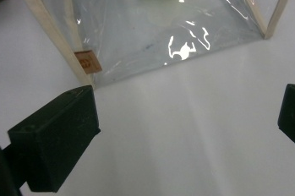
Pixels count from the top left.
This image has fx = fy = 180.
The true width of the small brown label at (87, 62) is 17 millimeters.
